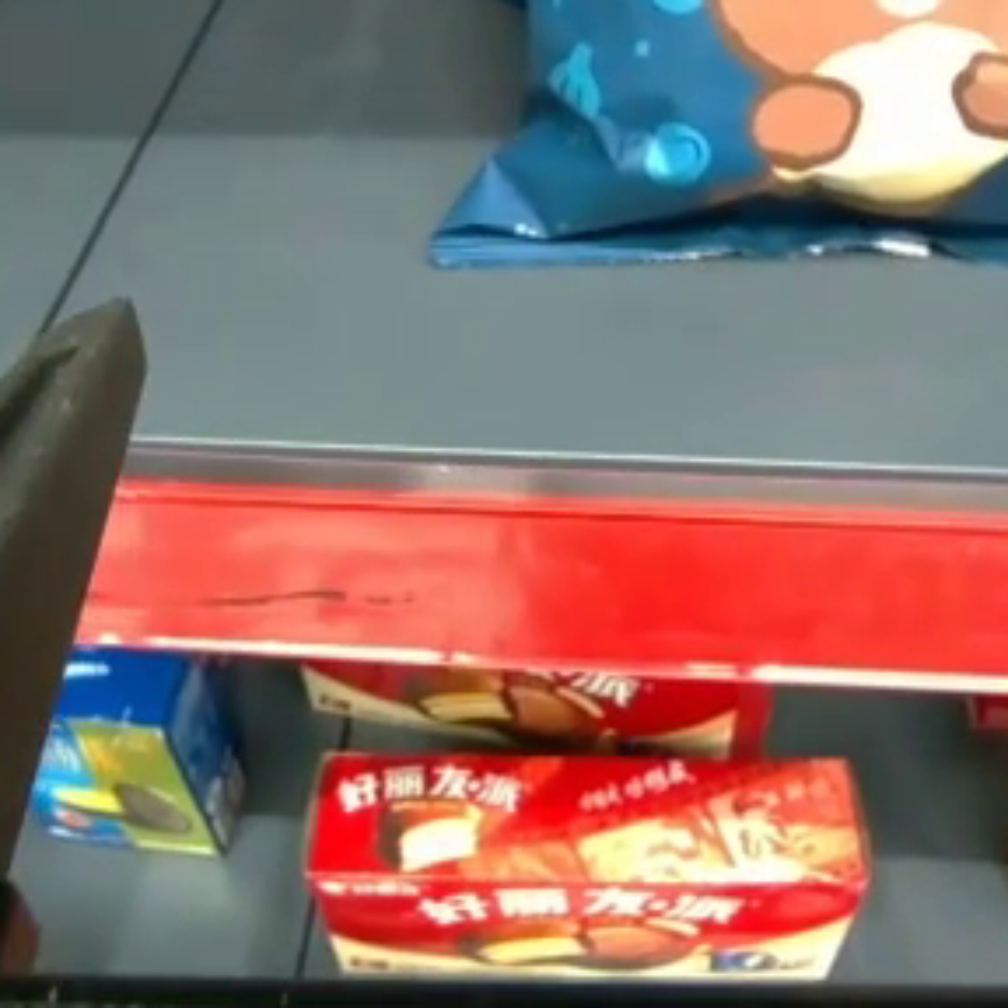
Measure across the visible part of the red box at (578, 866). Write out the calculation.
Physical span ≈ 24.0 cm
Endpoints: (309, 863), (866, 870)
Span in pixels = √((866 - 309)² + (870 - 863)²) = 557 px
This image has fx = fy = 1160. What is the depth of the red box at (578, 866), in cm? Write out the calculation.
Distance from the camera = focal length · physical span / span in pixels = 1160 · 24.0 / 557 = 50.0 cm
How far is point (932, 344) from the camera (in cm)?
27.9
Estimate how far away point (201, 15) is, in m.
0.400
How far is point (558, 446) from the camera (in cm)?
25.8
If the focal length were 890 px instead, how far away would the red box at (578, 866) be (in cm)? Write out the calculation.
Distance from the camera = focal length · physical span / span in pixels = 890 · 24.0 / 557 = 38.3 cm
